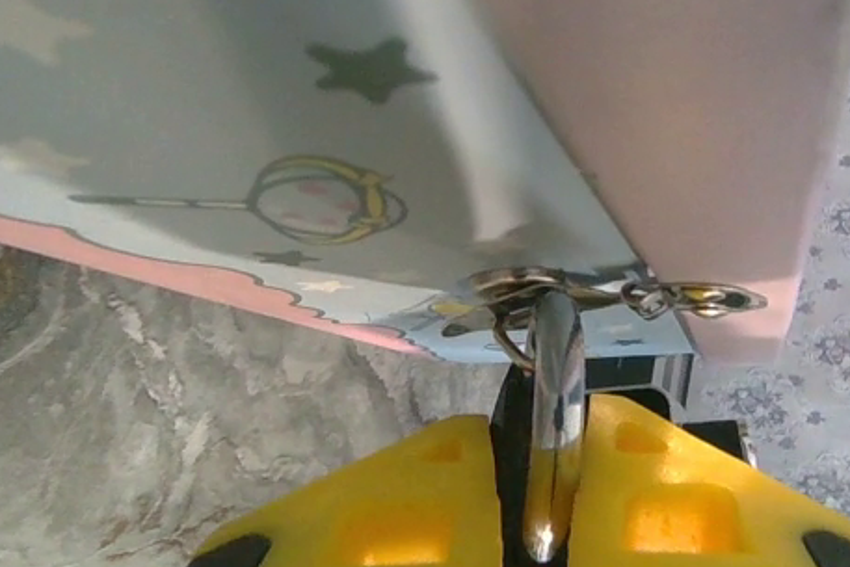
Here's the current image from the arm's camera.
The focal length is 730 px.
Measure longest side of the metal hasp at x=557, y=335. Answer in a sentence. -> That's around 28 mm.
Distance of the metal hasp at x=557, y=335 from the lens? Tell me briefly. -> About 77 mm from the camera.
